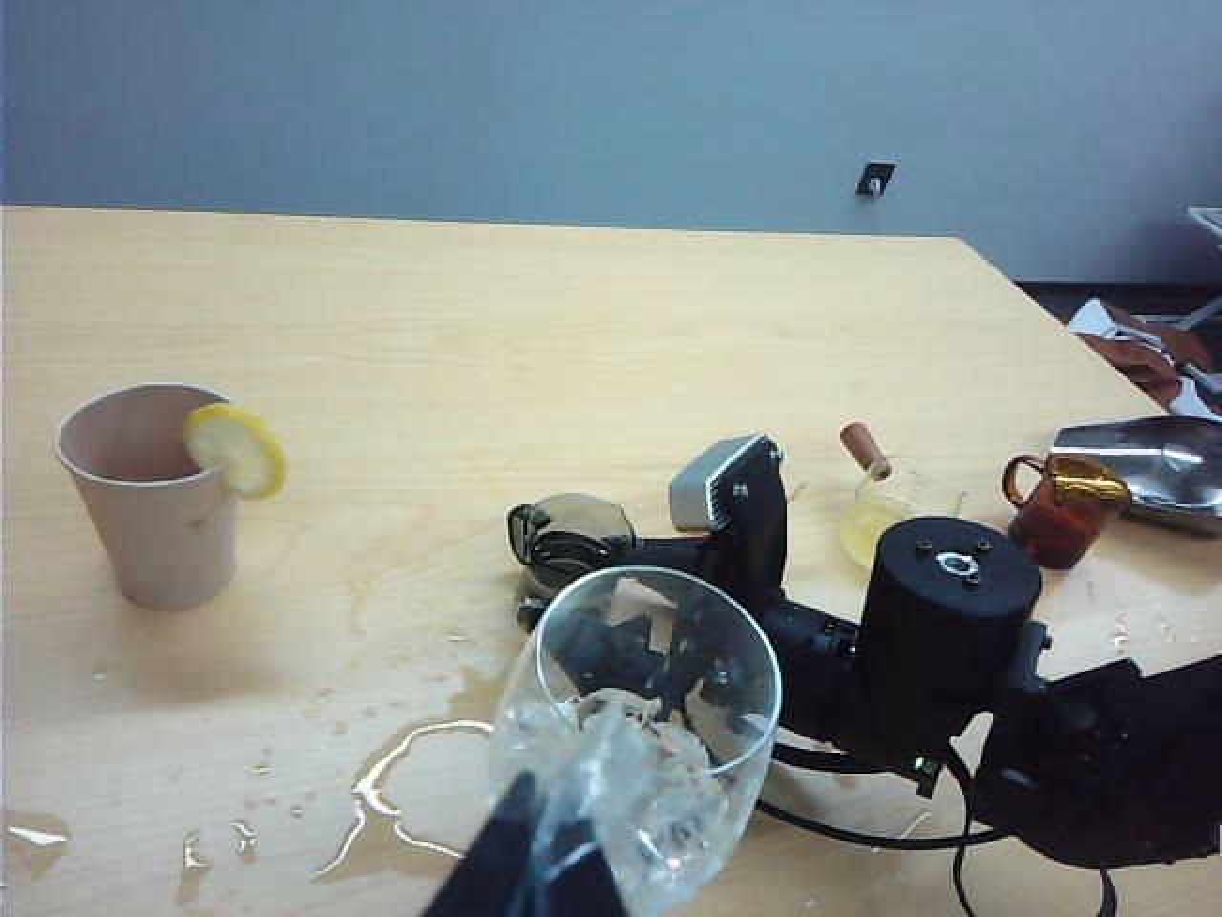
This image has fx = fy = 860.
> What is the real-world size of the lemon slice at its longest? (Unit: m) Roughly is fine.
0.05 m
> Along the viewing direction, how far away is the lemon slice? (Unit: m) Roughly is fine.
0.38 m
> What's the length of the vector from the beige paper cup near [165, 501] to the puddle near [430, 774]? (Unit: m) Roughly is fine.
0.17 m
